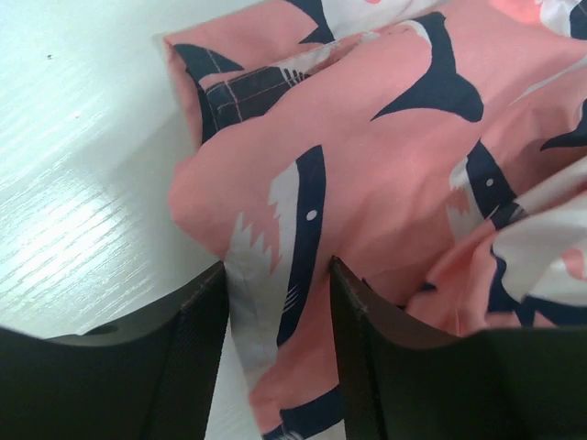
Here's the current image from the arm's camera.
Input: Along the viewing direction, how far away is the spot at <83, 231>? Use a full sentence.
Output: The camera is separated from the spot at <83, 231> by 130mm.
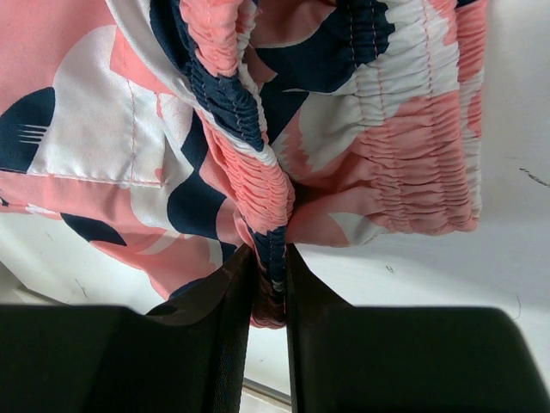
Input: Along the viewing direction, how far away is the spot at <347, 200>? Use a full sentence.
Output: The camera is separated from the spot at <347, 200> by 120mm.
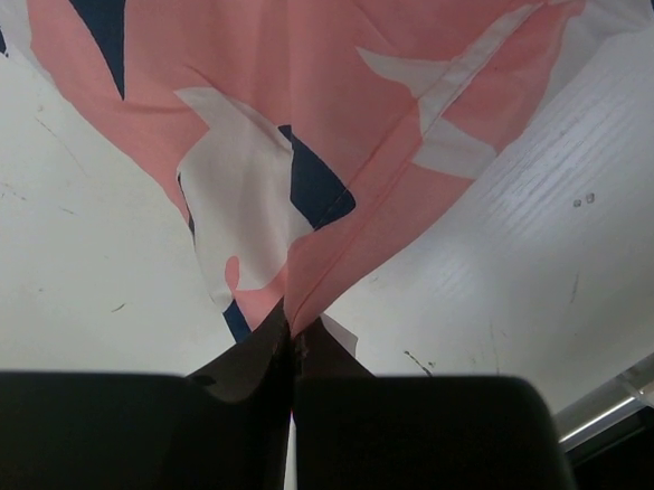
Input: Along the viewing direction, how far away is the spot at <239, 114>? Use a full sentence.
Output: The camera is separated from the spot at <239, 114> by 202mm.
